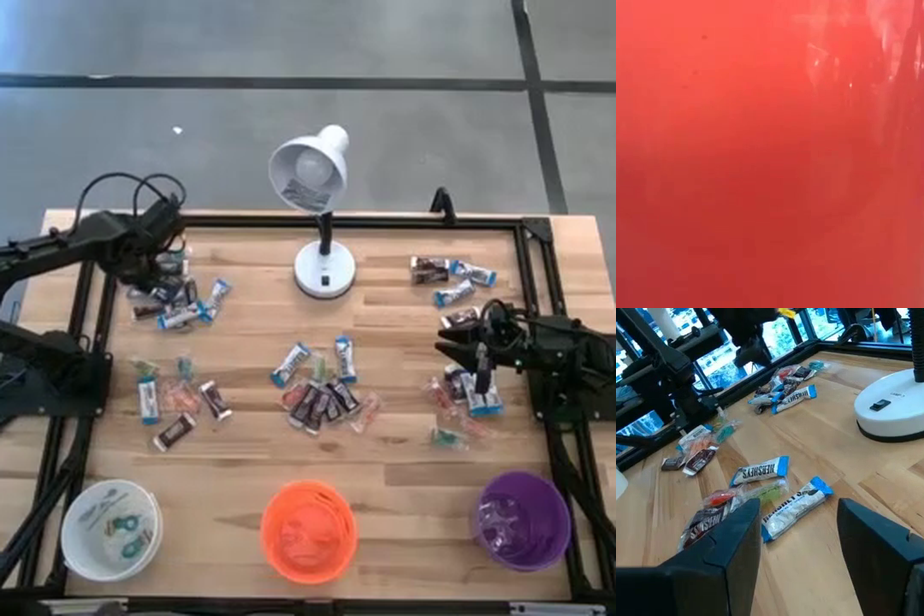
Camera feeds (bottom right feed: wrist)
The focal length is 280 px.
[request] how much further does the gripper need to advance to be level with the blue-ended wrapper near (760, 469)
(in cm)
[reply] 26.5 cm forward.
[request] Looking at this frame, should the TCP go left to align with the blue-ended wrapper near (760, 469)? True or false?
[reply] true
